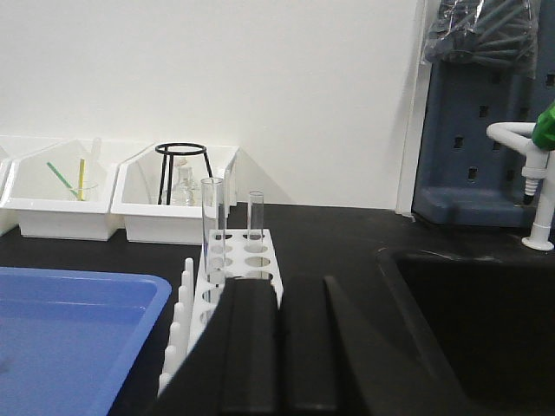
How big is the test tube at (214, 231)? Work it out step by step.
True size ≈ 8.6 cm
Edges: (213, 177), (215, 283)
Apparent size = √((215 - 213)² + (283 - 177)²) = 106 px
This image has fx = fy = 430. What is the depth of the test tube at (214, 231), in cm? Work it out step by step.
Depth = focal length × true size / apparent size = 430 × 8.6 / 106 = 34.9 cm
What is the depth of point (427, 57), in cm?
67.5
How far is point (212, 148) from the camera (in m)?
0.81
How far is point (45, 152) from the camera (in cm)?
70.7
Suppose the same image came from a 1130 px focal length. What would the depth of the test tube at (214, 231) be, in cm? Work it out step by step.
Depth = focal length × true size / apparent size = 1130 × 8.6 / 106 = 91.7 cm
